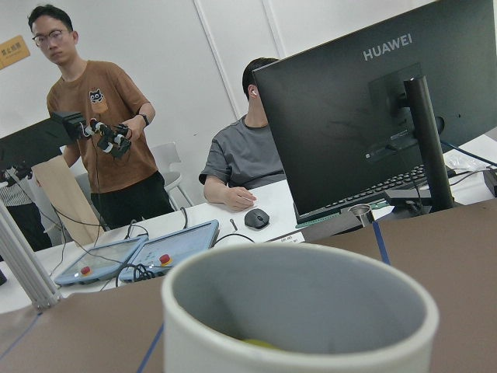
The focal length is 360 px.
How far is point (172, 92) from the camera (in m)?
2.597
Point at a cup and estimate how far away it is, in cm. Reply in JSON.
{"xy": [273, 307], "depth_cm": 15.9}
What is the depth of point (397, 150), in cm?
76.6
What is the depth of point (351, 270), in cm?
15.0
